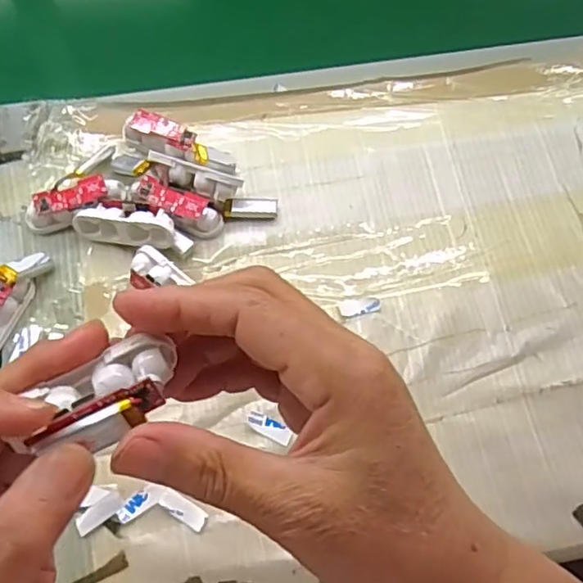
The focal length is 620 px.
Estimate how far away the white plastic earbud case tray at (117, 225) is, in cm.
38.1
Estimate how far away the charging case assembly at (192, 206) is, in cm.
39.1
